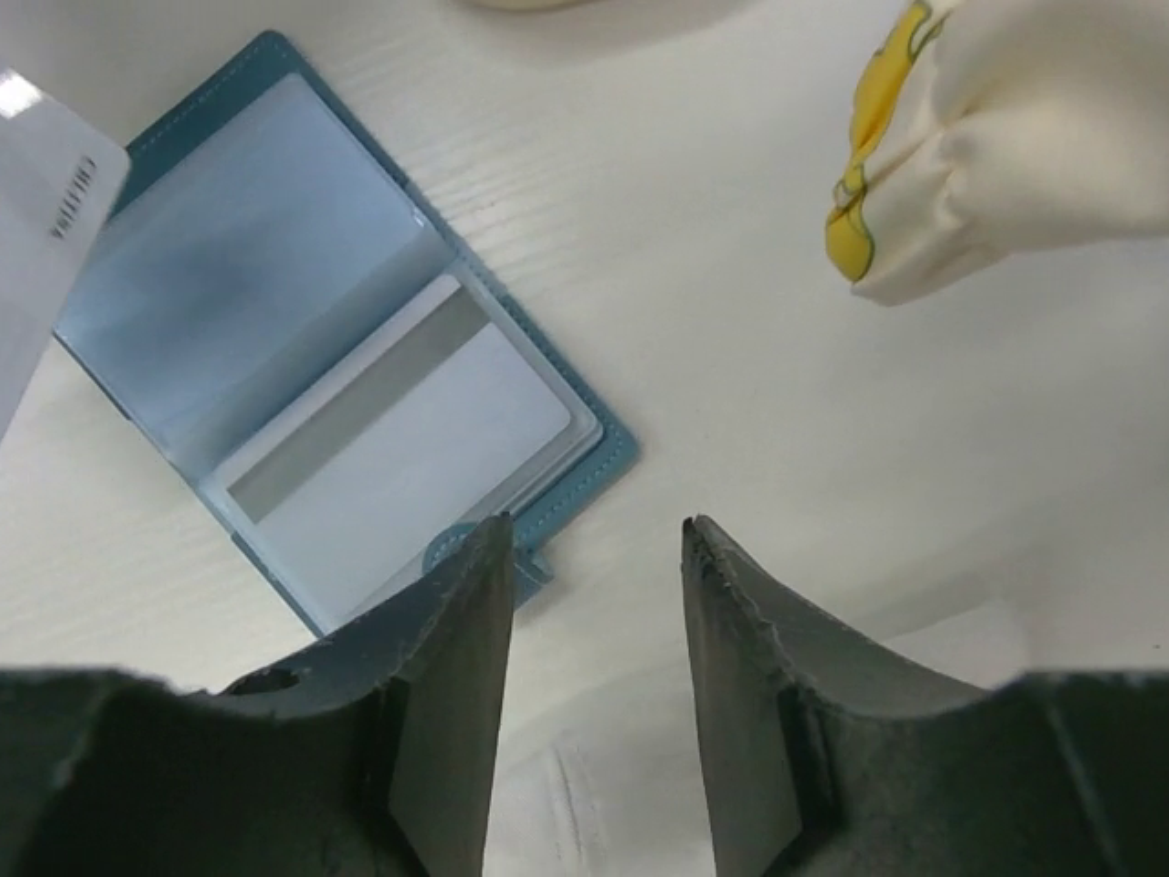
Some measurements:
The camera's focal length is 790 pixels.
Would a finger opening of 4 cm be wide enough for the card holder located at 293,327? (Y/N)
N

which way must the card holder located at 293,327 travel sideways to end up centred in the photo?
right

